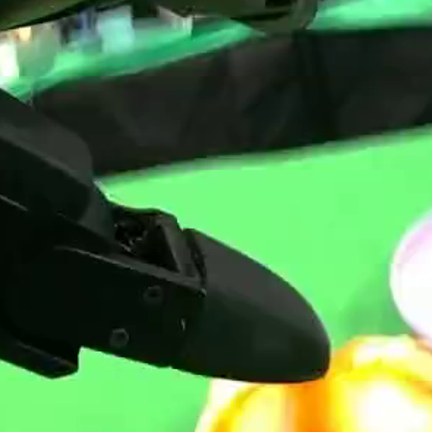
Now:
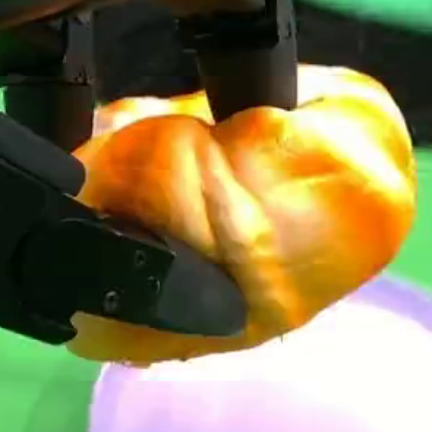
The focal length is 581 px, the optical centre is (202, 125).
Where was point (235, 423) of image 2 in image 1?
out of view
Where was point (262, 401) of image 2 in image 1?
out of view
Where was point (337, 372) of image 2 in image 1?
out of view
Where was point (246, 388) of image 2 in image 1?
out of view
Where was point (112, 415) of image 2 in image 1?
out of view
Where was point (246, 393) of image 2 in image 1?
out of view
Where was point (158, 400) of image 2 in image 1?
out of view
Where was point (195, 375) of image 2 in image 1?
out of view
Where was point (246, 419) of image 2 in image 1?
out of view
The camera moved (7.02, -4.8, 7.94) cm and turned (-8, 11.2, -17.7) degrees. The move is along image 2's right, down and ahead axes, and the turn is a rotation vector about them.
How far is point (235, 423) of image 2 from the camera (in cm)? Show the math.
In image 1: out of view, so can't triangulate
Estimated depth ≈ 24.1 cm
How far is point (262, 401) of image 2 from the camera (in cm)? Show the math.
In image 1: out of view, so can't triangulate
Estimated depth ≈ 25.3 cm
